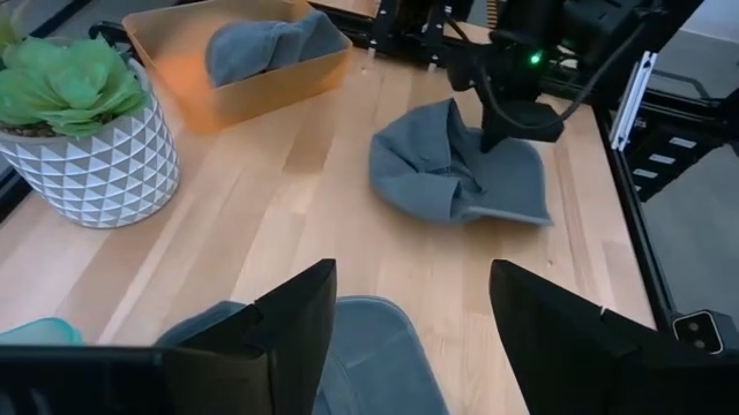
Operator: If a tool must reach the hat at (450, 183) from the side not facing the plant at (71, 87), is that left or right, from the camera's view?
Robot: right
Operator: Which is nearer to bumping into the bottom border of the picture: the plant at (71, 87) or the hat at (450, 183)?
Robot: the hat
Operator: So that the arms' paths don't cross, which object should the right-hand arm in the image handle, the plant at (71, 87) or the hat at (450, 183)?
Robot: the hat
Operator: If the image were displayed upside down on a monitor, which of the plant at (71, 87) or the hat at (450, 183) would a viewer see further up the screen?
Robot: the hat
